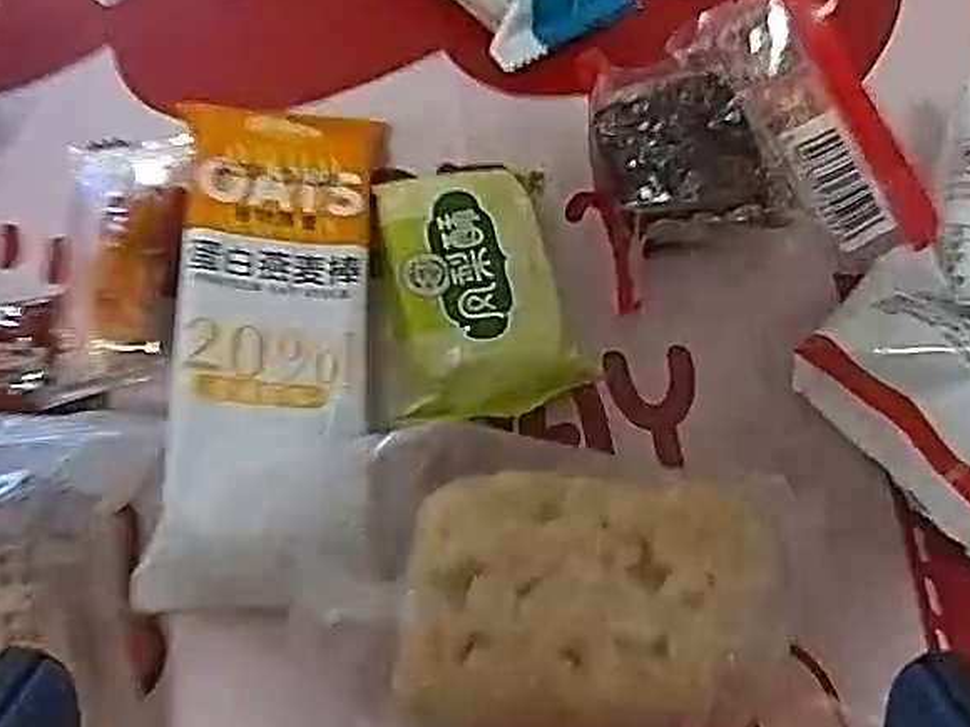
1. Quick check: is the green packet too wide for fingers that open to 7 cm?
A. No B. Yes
A.
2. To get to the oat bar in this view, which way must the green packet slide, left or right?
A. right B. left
B.
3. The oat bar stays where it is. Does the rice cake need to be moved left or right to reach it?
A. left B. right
A.
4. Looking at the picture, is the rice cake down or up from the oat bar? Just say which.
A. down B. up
A.
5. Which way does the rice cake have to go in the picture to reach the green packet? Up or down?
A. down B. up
B.
